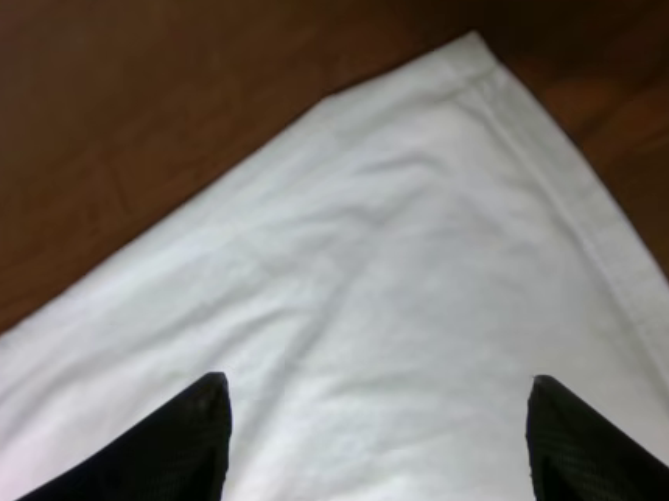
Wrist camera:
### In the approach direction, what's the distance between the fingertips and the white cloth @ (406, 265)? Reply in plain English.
137 millimetres more.

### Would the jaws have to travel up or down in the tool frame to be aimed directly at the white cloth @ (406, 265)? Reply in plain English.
You'd move down.

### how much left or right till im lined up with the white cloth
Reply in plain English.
About 12 millimetres right, I think.

